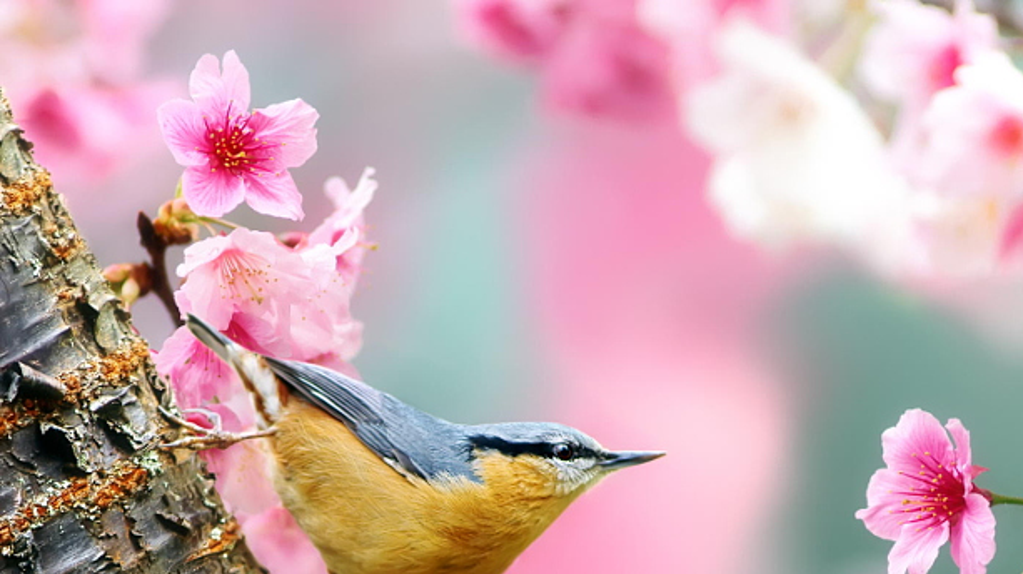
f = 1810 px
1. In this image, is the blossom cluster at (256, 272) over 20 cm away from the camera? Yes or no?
Yes.
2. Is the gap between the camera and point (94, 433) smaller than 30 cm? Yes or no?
No.
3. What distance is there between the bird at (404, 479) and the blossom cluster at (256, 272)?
6.9 cm.
